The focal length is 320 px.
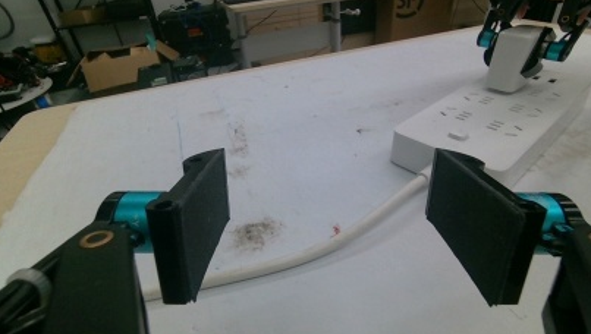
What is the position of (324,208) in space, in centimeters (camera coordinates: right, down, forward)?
(2.1, 3.0, 22.9)

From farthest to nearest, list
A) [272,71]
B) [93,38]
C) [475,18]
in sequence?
[93,38] > [475,18] > [272,71]

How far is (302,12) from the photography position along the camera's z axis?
2.173m

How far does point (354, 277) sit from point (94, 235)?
145 millimetres

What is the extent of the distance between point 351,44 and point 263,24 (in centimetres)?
90.4

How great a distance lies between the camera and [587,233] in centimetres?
6.6

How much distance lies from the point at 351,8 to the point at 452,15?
2.969 feet

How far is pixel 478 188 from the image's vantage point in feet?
0.272

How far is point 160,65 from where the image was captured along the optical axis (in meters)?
1.722

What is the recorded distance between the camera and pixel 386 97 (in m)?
0.376

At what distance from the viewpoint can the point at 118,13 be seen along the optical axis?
101.65 inches

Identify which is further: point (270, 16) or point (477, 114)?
point (270, 16)

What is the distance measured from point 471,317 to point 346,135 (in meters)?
0.192

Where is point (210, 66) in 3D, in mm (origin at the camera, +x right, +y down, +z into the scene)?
(-731, -866, 2751)

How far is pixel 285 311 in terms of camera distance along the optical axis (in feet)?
0.552

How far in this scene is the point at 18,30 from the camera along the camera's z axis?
8.362 ft

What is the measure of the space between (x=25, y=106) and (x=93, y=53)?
1.926ft

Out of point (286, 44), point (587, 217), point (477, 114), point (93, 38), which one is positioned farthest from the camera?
point (93, 38)

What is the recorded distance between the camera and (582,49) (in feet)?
1.501

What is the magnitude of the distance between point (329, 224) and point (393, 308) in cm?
6.8

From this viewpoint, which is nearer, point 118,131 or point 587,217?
point 587,217

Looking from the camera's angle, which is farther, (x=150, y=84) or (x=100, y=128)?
(x=150, y=84)

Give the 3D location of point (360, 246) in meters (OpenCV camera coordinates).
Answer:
(0.040, 0.050, 0.199)
